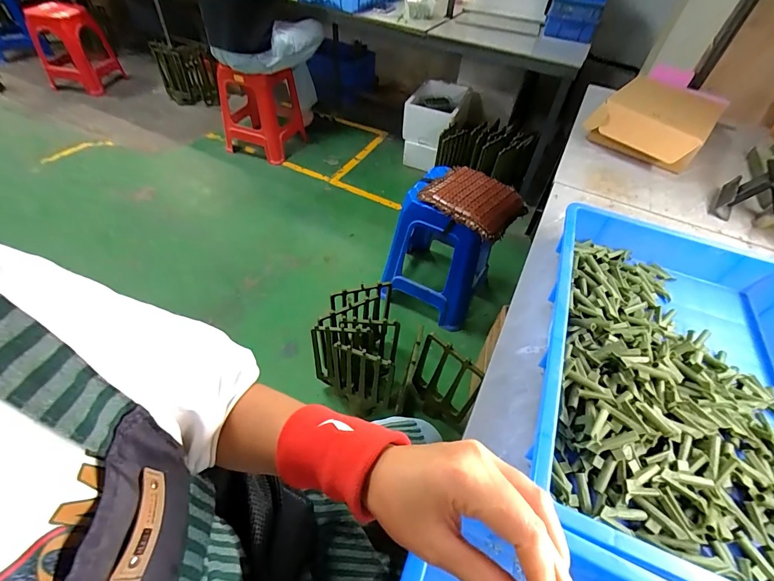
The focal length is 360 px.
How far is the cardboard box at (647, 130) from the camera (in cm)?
103.2
